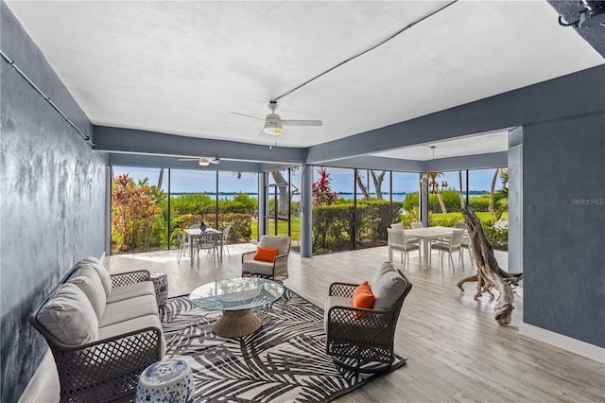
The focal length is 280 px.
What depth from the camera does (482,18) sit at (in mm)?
1966

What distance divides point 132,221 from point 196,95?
6.17 meters

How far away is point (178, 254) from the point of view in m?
7.42

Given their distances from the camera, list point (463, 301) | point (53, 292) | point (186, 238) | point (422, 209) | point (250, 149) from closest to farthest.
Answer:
point (53, 292), point (463, 301), point (250, 149), point (186, 238), point (422, 209)

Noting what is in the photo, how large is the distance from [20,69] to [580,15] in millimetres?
3446

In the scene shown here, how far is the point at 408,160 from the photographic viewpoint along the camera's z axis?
9391mm

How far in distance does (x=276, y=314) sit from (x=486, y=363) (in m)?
2.32

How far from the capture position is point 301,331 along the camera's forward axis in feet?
10.6

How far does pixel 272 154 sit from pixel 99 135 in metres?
3.42

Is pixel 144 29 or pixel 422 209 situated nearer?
pixel 144 29

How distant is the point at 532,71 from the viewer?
9.12 feet

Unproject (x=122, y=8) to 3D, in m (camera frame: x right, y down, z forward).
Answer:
(-1.20, -1.28, 1.86)

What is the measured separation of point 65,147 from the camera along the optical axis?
126 inches

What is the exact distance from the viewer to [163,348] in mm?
2207

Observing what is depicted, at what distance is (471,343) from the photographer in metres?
2.95

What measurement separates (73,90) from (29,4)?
1766 mm

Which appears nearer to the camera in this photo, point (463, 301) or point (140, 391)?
point (140, 391)

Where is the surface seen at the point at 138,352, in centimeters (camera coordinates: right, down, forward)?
(-122, 112, 208)

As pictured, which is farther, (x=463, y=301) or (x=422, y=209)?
(x=422, y=209)

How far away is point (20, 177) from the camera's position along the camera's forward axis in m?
2.01

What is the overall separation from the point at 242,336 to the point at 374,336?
1.48 metres

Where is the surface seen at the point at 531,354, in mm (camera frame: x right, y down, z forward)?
(2261, 1506, 2758)

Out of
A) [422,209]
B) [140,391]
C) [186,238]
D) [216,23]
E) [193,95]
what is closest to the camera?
[140,391]
